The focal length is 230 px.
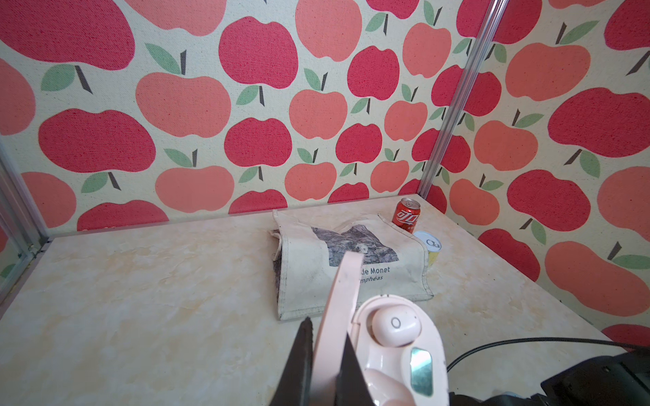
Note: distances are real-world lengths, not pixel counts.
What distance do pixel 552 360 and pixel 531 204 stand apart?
0.407 m

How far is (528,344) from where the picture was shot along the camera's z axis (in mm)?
487

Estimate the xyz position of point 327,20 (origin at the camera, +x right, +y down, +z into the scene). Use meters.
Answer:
(0.006, -0.430, 0.574)

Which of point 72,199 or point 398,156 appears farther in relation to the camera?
point 398,156

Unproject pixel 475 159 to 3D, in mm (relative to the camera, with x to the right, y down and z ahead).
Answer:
(542, -147, 837)

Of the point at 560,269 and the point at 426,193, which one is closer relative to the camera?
the point at 560,269

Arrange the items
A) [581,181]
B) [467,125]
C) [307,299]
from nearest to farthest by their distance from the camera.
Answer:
[307,299]
[581,181]
[467,125]

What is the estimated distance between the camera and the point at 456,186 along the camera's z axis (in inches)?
35.76

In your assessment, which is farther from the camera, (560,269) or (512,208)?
(512,208)

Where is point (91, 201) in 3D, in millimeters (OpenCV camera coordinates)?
(-546, -4, 528)

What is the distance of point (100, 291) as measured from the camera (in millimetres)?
421

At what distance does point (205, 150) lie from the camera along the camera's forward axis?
0.588 metres

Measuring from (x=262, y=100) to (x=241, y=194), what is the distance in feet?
0.846

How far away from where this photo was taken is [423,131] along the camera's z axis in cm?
89.1

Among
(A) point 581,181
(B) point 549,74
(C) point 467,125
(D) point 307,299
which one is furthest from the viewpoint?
(C) point 467,125

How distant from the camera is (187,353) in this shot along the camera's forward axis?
0.365 m

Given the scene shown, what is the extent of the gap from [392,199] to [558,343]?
564mm

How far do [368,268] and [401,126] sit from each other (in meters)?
0.560

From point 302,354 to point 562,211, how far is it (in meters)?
0.864

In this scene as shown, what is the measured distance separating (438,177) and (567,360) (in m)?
0.641

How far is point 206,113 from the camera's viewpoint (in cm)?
55.1

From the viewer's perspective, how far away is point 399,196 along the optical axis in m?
0.960

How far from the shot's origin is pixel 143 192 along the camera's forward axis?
0.570 m
